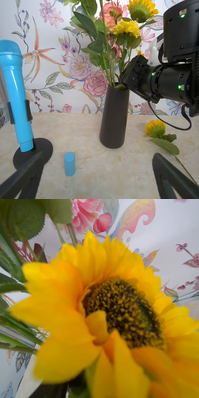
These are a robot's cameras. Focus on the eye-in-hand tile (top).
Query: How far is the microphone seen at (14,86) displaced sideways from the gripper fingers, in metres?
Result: Roughly 0.183 m left for the microphone seen at (14,86).
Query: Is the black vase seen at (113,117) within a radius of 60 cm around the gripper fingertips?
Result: Yes
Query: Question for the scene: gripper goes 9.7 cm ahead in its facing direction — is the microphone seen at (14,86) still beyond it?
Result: Yes
